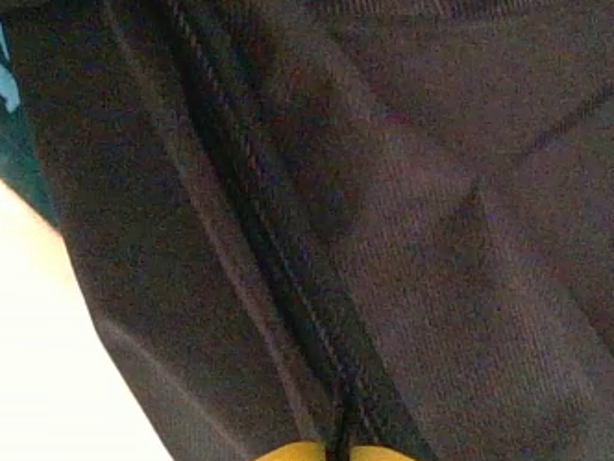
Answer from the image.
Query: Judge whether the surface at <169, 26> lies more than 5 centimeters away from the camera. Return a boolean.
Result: true
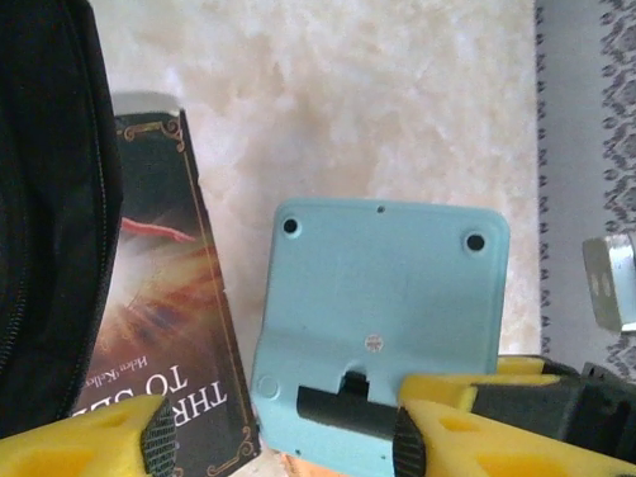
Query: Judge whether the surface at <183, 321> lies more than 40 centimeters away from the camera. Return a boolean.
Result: false
